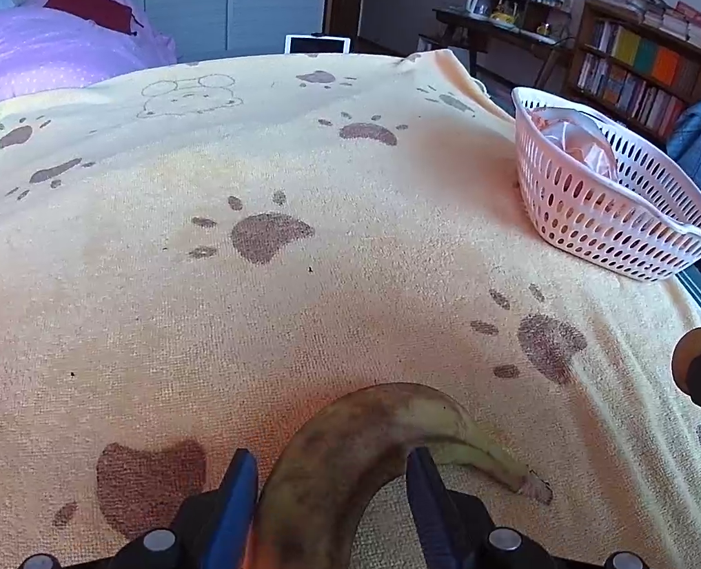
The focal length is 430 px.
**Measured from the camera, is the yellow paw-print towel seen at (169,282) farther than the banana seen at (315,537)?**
yes

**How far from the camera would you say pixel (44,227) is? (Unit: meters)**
The depth is 0.204m.

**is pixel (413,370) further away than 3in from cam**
yes

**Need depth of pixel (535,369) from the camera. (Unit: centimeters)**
18.4cm, roughly.

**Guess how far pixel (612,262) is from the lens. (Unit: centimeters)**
It's roughly 24.3cm from the lens.

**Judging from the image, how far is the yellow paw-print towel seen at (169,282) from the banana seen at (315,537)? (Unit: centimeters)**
Roughly 14.2cm in a straight line.

